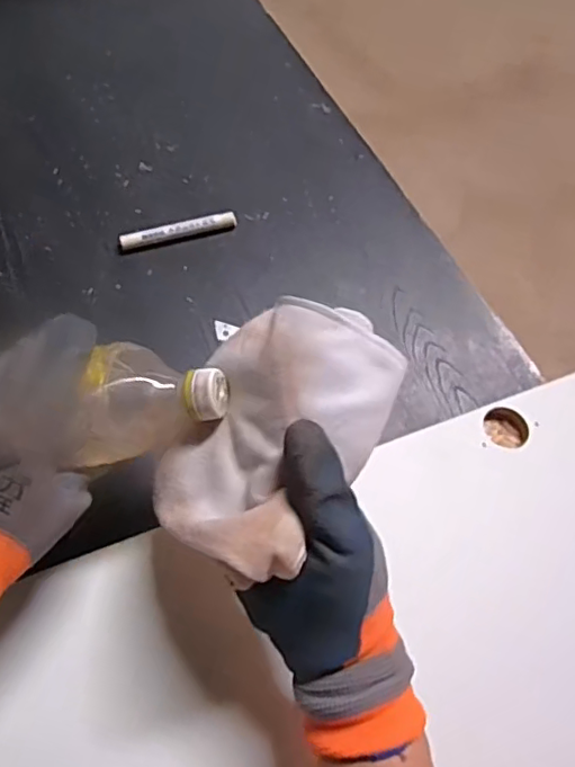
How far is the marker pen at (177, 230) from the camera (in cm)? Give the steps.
Opposite edges: (117, 245), (236, 218)
Physical span across the view: about 11.3 cm
Span in the image = sqrt((236 - 117)^2 + (245 - 218)^2) = 122 px
Focal length: about 640 px
Distance from the camera = focal length * physical span / span in the image = 640 * 11.3 / 122 = 59.3 cm
